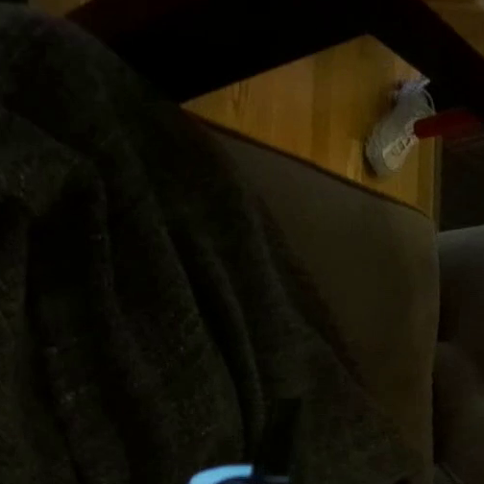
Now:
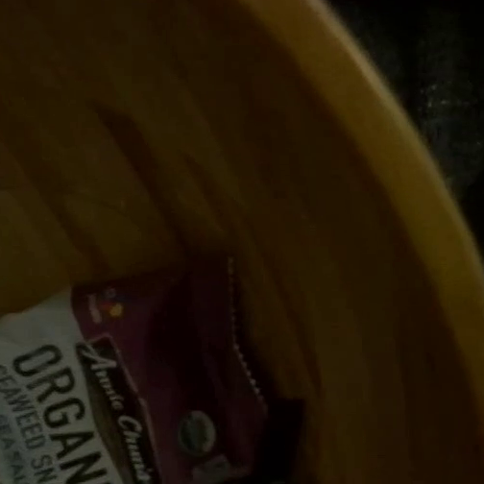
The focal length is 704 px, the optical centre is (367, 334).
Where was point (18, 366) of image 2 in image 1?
out of view
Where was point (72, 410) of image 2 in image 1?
out of view
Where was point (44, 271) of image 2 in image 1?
out of view
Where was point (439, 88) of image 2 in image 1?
out of view
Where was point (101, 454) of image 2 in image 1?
out of view
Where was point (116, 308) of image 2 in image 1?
out of view
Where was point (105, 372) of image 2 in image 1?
out of view
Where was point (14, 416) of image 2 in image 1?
out of view
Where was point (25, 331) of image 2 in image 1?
out of view
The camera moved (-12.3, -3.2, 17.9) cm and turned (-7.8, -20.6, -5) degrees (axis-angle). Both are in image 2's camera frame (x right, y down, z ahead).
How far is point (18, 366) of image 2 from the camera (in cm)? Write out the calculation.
Same point in image 1: out of view, so can't triangulate
Estimated depth: about 19.2 cm
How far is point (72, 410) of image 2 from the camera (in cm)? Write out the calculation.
Same point in image 1: out of view, so can't triangulate
Estimated depth: about 19.2 cm
